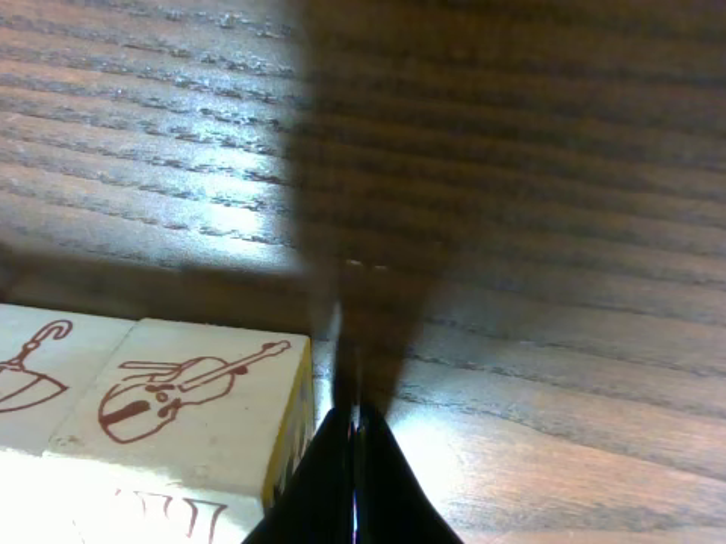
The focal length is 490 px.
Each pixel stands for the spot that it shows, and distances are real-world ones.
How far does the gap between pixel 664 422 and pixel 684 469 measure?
0.56 inches

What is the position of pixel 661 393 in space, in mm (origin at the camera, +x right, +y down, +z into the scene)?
(50, 20, 83)

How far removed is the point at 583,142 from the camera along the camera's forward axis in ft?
0.201

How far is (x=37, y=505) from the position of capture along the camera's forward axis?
7.2 centimetres

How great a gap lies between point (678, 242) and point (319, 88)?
0.052 meters

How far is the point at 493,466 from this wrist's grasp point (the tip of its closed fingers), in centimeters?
3.0

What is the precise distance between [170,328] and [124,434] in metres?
0.021

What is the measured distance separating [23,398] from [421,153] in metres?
0.070

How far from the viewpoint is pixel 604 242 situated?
68mm

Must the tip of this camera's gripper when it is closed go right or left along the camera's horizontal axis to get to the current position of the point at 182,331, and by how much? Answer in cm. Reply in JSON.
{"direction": "left", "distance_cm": 2.8}

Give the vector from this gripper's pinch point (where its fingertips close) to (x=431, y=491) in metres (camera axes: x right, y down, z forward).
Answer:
(0.018, 0.013, 0.011)

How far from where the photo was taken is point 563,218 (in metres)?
0.067

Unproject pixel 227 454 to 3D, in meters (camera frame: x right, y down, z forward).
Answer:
(-0.019, 0.025, 0.068)

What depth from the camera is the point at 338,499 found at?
2.54 inches

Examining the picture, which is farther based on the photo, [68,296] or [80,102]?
[68,296]

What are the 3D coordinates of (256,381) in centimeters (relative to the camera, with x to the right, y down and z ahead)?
(-1.7, 1.7, 7.7)

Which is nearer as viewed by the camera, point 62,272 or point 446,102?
point 446,102

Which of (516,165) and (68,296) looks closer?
(516,165)

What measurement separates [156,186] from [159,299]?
22 mm

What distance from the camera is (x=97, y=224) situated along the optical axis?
0.250 feet

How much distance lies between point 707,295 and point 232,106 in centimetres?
7.1

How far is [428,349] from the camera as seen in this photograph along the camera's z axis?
0.083 metres

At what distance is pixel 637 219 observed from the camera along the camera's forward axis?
6.6 cm

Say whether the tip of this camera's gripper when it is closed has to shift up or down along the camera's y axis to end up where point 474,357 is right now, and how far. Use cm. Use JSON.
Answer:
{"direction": "up", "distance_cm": 2.0}

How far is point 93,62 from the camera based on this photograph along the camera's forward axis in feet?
0.203
